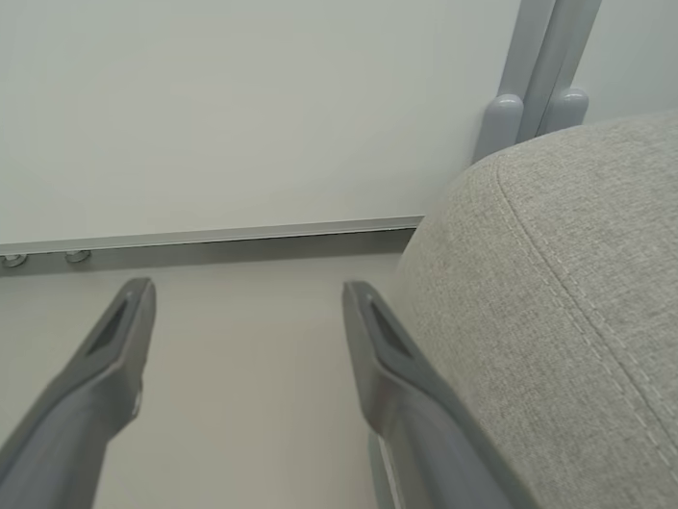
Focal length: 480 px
* **the spot at pixel column 586, row 105 distance from lens:** 56 centimetres
* **the spot at pixel column 19, row 175 z-depth:** 50 centimetres
* **distance from the spot at pixel column 19, row 175 to the spot at pixel column 46, row 327:** 20 centimetres
* **distance from camera to the spot at pixel column 543, row 437:** 19 centimetres
* **the spot at pixel column 612, row 505 depth:** 17 centimetres
